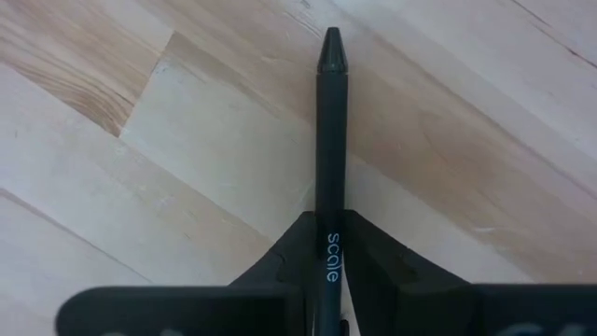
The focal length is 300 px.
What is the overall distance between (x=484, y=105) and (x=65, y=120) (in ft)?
0.451

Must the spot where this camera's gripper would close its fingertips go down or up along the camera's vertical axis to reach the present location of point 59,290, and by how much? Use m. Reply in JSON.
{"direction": "down", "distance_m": 0.029}

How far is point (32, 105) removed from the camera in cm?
10.2

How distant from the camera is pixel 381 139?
0.318 ft

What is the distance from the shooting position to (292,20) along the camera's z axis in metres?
0.091

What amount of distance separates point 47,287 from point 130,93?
86 mm

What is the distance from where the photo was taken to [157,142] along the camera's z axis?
0.336 feet

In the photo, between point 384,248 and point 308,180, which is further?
point 308,180

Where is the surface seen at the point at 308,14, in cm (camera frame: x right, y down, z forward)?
(0.3, -4.6, 9.0)

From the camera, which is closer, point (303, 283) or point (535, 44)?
point (303, 283)

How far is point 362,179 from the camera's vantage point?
100 mm

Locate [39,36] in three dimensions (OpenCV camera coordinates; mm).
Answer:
(-84, -43, 97)

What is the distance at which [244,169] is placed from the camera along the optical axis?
0.102 meters

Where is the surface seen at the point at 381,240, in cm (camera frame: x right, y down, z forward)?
(2.2, 1.9, 7.9)

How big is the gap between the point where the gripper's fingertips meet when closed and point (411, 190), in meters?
0.031

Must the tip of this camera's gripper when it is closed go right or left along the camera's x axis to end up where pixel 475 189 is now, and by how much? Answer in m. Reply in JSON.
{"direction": "right", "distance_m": 0.047}

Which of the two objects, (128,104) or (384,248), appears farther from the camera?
(128,104)

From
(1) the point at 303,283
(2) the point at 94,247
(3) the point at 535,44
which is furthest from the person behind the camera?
(2) the point at 94,247

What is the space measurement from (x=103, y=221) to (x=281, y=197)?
67 mm

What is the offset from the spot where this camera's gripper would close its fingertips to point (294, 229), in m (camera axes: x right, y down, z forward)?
(-0.012, -0.001, -0.020)

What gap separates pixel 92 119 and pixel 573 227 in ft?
0.536

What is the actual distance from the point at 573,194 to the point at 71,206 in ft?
0.564

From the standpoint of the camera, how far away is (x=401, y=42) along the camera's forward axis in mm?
90

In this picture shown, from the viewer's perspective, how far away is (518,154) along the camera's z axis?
0.094 metres

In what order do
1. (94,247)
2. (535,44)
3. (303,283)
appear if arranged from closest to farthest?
(303,283), (535,44), (94,247)

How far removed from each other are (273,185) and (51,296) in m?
0.102

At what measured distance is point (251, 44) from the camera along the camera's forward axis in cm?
9.3
